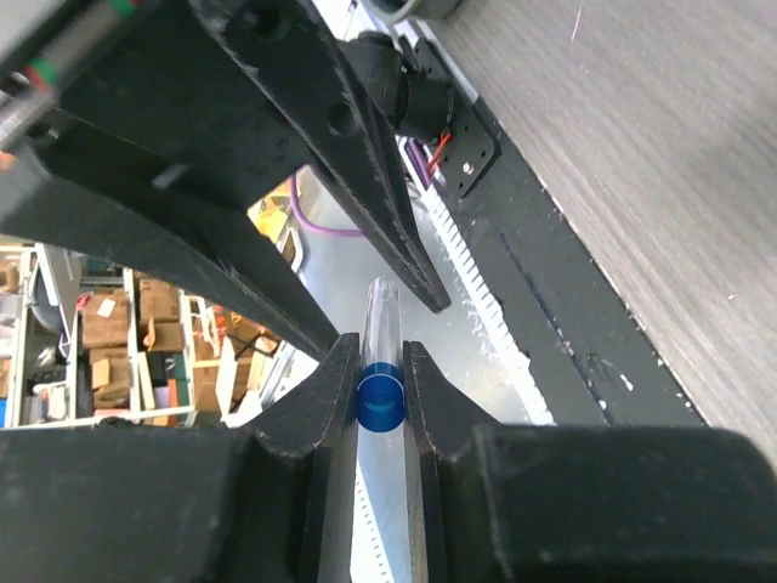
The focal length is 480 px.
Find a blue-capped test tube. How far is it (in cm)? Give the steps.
Location: (381, 391)
Opposite edges: (362, 355), (400, 355)
Apparent span = 400 - 362 = 38 px
Actual span ~ 1.0 cm
Depth = focal length * actual span / apparent span = 480 * 1.0 / 38 = 12.6 cm
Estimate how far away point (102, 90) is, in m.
0.10
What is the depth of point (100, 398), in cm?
345.2
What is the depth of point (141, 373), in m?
3.58
